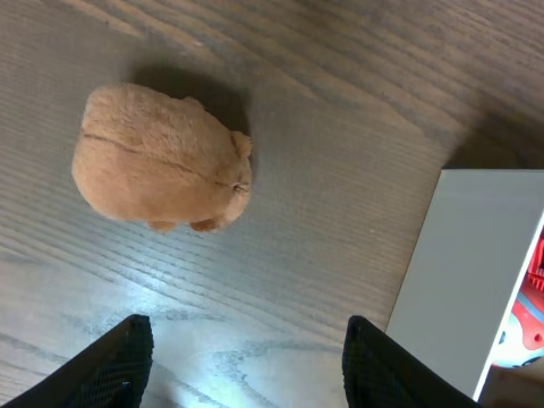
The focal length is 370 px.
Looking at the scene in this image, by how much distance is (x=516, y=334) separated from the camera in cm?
24.3

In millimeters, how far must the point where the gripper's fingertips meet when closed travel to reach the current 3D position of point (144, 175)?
115

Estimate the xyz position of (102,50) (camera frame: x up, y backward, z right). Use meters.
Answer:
(0.110, -0.254, -0.122)

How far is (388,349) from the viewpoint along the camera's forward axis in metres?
0.075

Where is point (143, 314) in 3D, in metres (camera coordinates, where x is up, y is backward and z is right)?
(-0.086, -0.278, -0.100)

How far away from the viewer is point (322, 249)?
0.960ft

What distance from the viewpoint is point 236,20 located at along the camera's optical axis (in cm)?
26.6

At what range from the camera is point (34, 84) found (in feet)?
0.819

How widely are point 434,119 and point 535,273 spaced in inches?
5.01

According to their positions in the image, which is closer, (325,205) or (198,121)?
(198,121)

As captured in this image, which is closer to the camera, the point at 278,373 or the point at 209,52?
the point at 209,52

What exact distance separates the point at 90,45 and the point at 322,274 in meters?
0.243

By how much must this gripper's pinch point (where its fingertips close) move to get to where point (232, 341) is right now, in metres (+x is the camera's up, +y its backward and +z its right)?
(-0.075, -0.195, -0.022)

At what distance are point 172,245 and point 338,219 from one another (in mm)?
129

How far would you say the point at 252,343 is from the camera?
29.3 cm

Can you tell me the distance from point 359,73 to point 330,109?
0.114ft

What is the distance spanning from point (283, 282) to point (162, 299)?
0.095 meters

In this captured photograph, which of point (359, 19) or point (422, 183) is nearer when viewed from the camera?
point (359, 19)

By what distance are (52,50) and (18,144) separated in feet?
0.236

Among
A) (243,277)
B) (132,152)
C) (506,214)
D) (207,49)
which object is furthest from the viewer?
(243,277)

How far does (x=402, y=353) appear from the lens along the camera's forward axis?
7.4cm

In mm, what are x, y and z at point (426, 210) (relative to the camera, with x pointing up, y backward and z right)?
(-5, -302, 122)

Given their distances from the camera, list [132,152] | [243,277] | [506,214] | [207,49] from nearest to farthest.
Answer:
[132,152] → [506,214] → [207,49] → [243,277]

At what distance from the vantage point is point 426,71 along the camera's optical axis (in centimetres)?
29.0

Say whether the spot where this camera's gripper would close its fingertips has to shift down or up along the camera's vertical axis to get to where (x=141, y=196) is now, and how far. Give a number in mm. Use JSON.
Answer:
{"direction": "up", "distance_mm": 38}

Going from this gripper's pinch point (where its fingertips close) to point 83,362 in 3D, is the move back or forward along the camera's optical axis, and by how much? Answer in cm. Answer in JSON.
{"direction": "back", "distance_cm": 2.9}

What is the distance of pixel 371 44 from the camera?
11.07 inches
